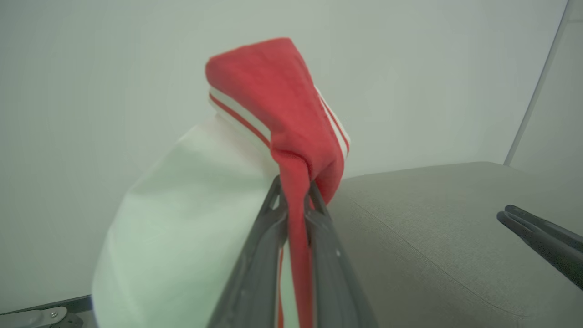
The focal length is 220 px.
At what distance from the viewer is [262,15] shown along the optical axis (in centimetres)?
49.4

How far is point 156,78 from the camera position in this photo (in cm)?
45.5

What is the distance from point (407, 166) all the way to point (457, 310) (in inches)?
26.14

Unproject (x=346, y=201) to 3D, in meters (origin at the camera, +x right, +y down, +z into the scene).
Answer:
(0.153, 0.083, 0.634)

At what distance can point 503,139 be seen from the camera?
1238 millimetres

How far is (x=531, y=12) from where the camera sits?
881 mm

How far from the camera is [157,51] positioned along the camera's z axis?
1.440 ft

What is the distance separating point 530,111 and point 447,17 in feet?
2.94

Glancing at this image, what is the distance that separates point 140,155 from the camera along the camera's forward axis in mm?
495

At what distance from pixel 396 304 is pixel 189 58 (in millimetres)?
694

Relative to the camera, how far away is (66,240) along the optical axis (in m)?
0.48

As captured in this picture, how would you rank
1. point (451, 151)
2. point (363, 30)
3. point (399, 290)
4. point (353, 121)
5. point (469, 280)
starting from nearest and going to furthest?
point (469, 280) → point (399, 290) → point (363, 30) → point (353, 121) → point (451, 151)

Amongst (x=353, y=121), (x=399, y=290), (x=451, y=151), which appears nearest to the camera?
(x=399, y=290)

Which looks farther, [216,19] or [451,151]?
[451,151]

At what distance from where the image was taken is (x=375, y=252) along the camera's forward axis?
52.4 centimetres

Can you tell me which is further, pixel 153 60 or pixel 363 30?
pixel 363 30

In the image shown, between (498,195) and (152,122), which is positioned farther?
(498,195)

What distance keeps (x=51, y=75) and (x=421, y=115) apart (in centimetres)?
106.3

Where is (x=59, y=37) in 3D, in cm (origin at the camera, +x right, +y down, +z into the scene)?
(-41.4, -23.9, 36.3)

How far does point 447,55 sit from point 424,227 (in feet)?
2.20

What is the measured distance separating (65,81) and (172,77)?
0.19 meters

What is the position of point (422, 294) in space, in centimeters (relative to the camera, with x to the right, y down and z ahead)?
(25.6, 24.2, 42.7)

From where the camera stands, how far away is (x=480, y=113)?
1.05 metres
